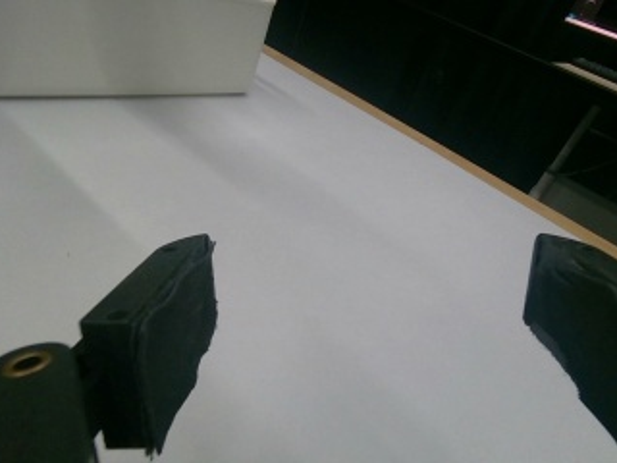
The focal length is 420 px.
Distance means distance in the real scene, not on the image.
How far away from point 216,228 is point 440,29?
1113 mm

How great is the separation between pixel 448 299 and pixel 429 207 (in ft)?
0.387

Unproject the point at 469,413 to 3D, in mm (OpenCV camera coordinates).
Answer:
(77, 88, 196)

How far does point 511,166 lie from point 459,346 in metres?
1.762

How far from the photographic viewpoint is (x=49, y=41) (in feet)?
0.973

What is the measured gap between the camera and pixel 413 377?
0.675 ft

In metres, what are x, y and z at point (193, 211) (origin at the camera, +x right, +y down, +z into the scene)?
(-0.070, -0.013, 0.264)

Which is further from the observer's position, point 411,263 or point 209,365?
point 411,263

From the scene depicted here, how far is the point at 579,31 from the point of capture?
54.47 inches

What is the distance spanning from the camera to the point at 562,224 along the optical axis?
0.453 metres

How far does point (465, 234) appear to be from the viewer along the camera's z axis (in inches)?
13.34

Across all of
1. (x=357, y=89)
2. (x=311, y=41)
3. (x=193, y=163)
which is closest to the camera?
(x=193, y=163)

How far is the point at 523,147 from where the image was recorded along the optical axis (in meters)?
1.696

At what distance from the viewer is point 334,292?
0.787 ft

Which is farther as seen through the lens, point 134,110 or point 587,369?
point 134,110

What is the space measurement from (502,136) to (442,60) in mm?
468

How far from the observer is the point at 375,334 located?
222 mm

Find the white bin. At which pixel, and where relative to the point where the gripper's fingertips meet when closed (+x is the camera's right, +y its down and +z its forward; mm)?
[99,45], offset (-170, -145, 206)
